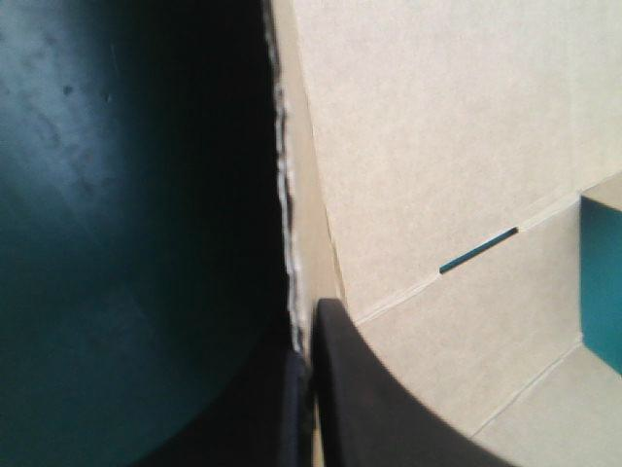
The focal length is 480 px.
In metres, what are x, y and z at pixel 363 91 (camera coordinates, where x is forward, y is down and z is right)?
(0.200, -0.049, 0.024)

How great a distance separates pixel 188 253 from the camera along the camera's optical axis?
0.558ft

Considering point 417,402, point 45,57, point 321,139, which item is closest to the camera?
point 417,402

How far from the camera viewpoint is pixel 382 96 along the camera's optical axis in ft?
0.674

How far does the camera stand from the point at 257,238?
0.183m

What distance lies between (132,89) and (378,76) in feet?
0.330

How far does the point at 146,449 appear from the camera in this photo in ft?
0.570

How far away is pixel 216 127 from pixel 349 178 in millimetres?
62

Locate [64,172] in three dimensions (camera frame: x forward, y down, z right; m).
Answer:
(0.146, -0.011, -0.073)

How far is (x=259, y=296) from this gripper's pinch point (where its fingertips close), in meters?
0.071

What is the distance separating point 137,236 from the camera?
160 mm

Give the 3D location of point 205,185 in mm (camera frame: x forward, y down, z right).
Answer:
(170, -9, -36)

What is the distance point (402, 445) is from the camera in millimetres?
62

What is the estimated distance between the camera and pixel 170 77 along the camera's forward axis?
0.157 metres

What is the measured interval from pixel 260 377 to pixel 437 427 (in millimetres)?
30

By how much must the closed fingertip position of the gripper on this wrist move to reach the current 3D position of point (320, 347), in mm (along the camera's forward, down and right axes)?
(-23, -4, 1)

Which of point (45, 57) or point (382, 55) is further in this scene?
point (382, 55)

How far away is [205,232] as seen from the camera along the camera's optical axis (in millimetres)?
172

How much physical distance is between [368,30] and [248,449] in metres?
0.173

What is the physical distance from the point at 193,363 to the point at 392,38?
0.501 feet

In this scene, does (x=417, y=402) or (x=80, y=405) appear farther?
(x=80, y=405)

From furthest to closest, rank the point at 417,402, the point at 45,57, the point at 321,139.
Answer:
1. the point at 321,139
2. the point at 45,57
3. the point at 417,402

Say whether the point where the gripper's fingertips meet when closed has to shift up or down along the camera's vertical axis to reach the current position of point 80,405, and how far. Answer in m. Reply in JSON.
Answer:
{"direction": "down", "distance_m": 0.033}

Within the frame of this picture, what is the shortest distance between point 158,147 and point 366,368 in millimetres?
107

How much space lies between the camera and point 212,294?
0.178 m

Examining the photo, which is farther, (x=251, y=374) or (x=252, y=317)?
(x=252, y=317)

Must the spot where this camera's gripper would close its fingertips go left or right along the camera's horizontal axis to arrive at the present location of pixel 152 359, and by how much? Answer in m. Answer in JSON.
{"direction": "left", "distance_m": 0.056}
